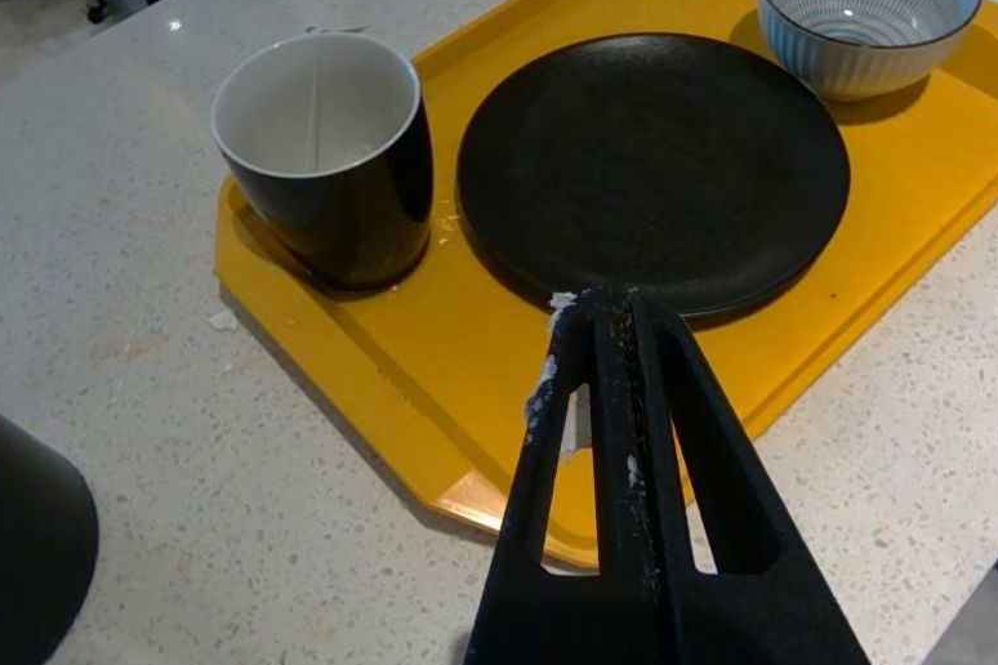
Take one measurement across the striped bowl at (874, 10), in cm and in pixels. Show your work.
Actual span ≈ 11.5 cm
Edge pixels: (758, 10), (976, 10)
Span in the image = 976 - 758 = 218 px
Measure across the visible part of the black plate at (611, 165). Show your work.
Actual span ≈ 20.1 cm
Edge pixels: (461, 146), (846, 195)
Span in the image = sqrt((846 - 461)^2 + (195 - 146)^2) = 388 px
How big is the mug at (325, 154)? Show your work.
Actual span ≈ 11.7 cm
Edge pixels: (303, 35), (350, 289)
Span in the image = sqrt((350 - 303)^2 + (289 - 35)^2) = 258 px
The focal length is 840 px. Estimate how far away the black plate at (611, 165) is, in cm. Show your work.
Depth = focal length * actual span / span in the image = 840 * 20.1 / 388 = 43.5 cm
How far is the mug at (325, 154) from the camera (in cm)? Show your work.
Depth = focal length * actual span / span in the image = 840 * 11.7 / 258 = 38.1 cm
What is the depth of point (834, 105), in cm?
48.0
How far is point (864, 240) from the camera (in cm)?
42.8
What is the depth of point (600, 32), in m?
0.527
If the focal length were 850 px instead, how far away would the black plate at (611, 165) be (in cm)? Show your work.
Depth = focal length * actual span / span in the image = 850 * 20.1 / 388 = 44.0 cm
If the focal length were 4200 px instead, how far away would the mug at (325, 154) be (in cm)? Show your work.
Depth = focal length * actual span / span in the image = 4200 * 11.7 / 258 = 190.5 cm
